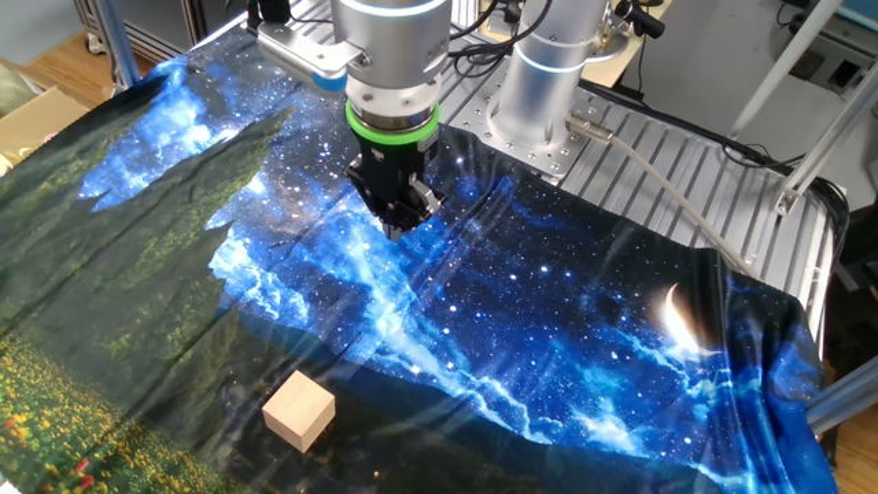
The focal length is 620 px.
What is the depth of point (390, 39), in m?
0.483
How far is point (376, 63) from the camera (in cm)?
49.9
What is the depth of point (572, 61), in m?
1.007
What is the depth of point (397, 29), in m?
0.482
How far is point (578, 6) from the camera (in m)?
0.928
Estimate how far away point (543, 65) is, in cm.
101.5
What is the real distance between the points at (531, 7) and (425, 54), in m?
0.544
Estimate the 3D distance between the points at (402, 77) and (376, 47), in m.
0.035
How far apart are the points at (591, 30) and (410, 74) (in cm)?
56.9
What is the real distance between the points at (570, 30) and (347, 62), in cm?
55.4
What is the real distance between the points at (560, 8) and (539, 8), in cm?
3.6
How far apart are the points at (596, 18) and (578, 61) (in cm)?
7.6
